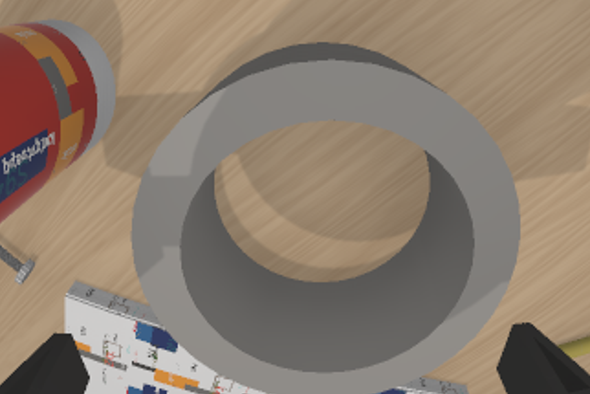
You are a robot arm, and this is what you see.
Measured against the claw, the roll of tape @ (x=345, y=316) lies right.
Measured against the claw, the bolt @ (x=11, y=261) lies left.
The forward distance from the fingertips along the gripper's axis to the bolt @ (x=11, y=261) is 7.5 cm.
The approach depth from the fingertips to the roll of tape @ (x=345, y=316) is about 5.4 cm.
